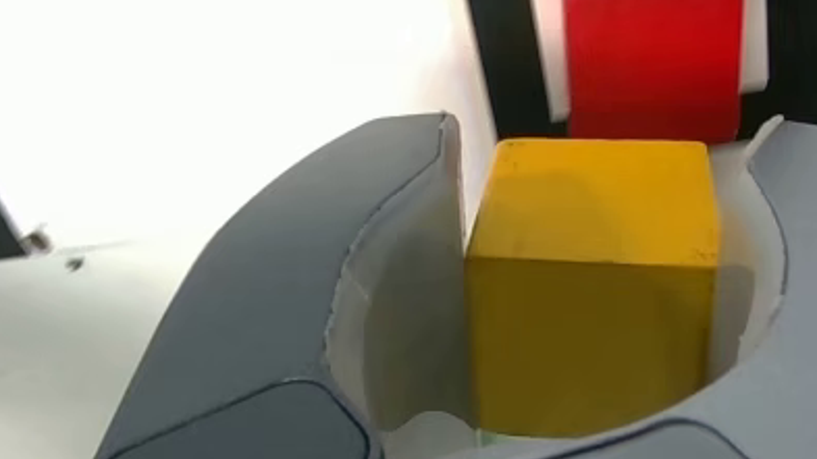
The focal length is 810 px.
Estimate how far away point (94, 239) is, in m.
0.278
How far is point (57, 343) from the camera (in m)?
0.305
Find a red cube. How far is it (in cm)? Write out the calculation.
Position in the image: (651, 7)
Edge pixels: (566, 40), (741, 40)
Size in pixels = 741 - 566 = 175 px
Actual size ≈ 3.9 cm
Distance = focal length × actual size / size in pixels = 810 × 3.9 / 175 = 18.1 cm
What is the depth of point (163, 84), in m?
0.245
